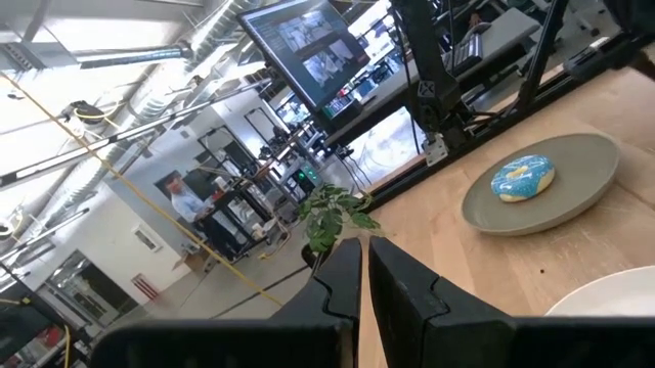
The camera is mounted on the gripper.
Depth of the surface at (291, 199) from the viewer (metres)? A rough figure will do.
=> I'd say 4.6 meters.
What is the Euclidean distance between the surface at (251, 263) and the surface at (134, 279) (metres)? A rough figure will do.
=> The distance is about 2.1 meters.
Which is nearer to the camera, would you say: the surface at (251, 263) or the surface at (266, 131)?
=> The surface at (251, 263) sits closer.
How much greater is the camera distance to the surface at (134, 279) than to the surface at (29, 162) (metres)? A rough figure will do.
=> Looks like 1.3 meters.
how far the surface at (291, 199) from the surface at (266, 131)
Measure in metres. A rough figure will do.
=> ~1.2 meters
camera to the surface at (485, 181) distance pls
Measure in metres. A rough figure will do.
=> Around 0.5 meters.
